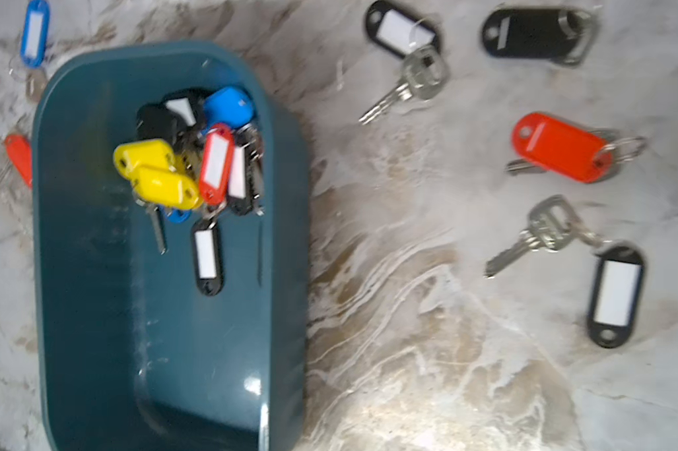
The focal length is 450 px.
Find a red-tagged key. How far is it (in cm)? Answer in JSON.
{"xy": [216, 156], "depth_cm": 27.9}
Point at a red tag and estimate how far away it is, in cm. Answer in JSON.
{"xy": [568, 150], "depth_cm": 22.3}
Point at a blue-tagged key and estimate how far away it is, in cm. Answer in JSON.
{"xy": [40, 10], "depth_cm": 33.5}
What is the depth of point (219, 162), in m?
0.280
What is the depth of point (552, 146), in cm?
22.5
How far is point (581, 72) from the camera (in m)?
0.221
